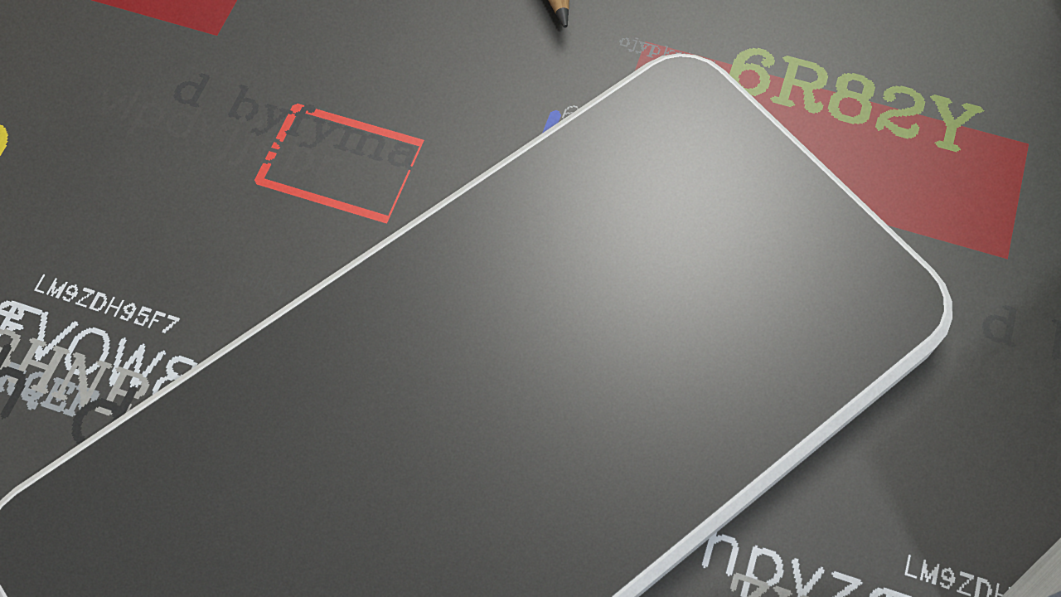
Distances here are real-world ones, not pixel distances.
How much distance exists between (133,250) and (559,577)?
0.101 meters

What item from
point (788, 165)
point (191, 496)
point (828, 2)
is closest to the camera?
point (191, 496)

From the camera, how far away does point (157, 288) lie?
208mm

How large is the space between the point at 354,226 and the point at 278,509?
5.7cm

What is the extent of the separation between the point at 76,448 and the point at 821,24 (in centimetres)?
16.4

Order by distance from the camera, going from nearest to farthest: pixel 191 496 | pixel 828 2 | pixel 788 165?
pixel 191 496 → pixel 788 165 → pixel 828 2

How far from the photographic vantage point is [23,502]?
0.600 ft

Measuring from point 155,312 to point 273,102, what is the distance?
0.161 feet

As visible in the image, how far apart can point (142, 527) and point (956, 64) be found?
177mm

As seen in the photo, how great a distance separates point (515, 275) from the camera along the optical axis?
0.654 feet

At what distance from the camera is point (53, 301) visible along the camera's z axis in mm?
207

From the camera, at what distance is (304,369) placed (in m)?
0.192

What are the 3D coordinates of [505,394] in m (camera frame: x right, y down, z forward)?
(-0.004, 0.016, 0.190)

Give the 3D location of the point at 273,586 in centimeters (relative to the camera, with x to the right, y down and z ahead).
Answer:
(-4.0, 4.5, 17.7)

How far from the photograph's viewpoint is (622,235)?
0.665ft

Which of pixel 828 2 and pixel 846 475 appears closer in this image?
pixel 846 475

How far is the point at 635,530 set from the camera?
18.0 cm

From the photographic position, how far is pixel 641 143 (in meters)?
0.211

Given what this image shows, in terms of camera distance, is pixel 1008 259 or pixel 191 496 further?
pixel 1008 259

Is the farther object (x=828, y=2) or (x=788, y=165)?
(x=828, y=2)

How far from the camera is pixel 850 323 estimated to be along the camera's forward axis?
0.195 meters

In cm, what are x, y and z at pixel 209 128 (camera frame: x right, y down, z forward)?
(-6.3, -3.3, 22.3)

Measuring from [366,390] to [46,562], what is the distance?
57 millimetres
